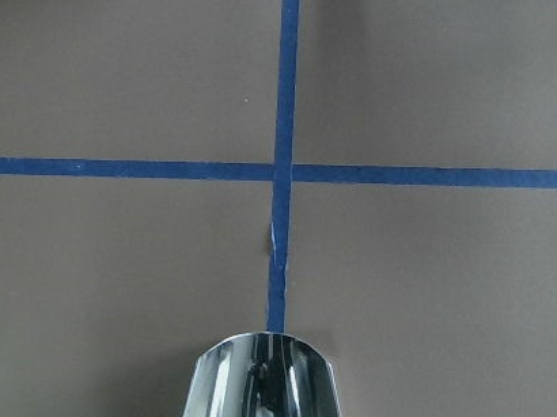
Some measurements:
- In the actual world, point (401, 376) is how far from point (122, 245) in centimeters? Tell me briefly.
- Approximately 17.3 cm.
- how far away is point (438, 235) from the camera in this shot
Use centimeters. Tell me briefly.
- Somewhere near 34.6 cm.
- Report the depth value at point (534, 386). Use centimeters. Tell me briefly.
- Looks like 33.3 cm.
- quick q: point (401, 376) under 40 cm from the cam? (Y/N)
- Y
- What's the distance to point (276, 160) from the camera position in centimeters? Answer in a sentence.
- The depth is 35.9 cm.
- From the camera, how far is point (15, 78) in centimeters? Tell me briefly.
- Roughly 37.8 cm from the viewpoint.
- If I'm looking through this camera, how far away is point (122, 245) in centimeters? Answer in a sentence.
- Point (122, 245) sits about 36.1 cm away.
